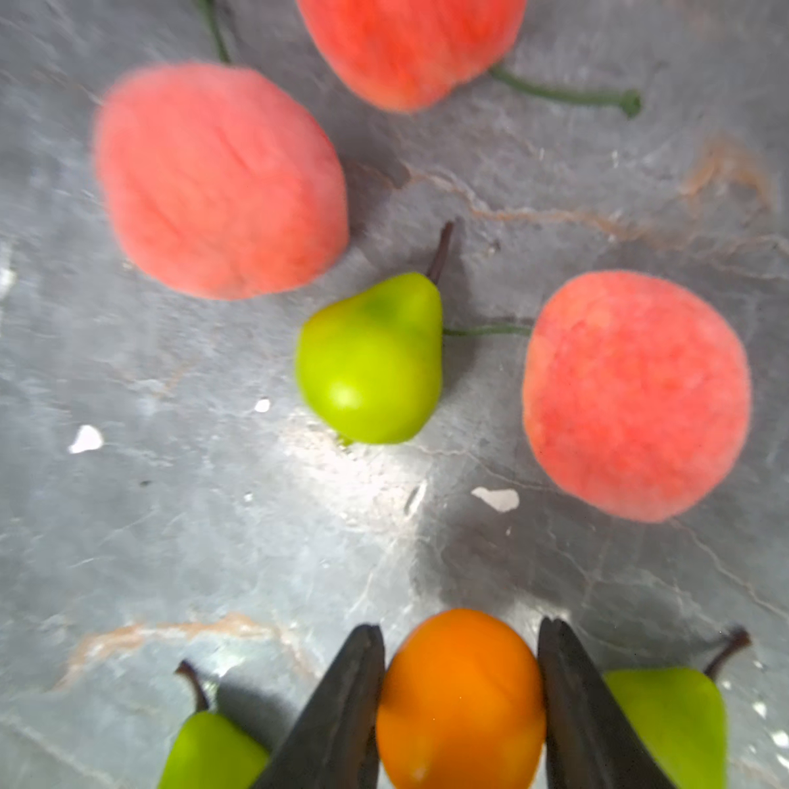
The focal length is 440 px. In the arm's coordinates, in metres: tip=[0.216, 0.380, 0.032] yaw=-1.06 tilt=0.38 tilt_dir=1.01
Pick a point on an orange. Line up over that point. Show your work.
Orange: at (461, 718)
Where the gripper would land: (452, 644)
Gap right in the picture: about 0.005 m
Gap up in the picture: about 0.002 m
Picture right, in the arm's axes = (cos(yaw), sin(yaw)) = (cos(-1.06), sin(-1.06)) = (0.489, -0.872)
Picture up, in the arm's axes = (-sin(yaw), cos(yaw)) = (0.872, 0.489)
Move = gap right * picture right + gap up * picture up = 0.005 * (0.489, -0.872) + 0.002 * (0.872, 0.489) = (0.004, -0.003) m
New position = tip + move = (0.216, 0.380) + (0.004, -0.003) = (0.220, 0.377) m
Distance to move = sqrt(0.004^2 + (-0.003)^2) = 0.005 m
Lined up to begin with (within 0.02 m)? 0.005 < 0.02, so yes
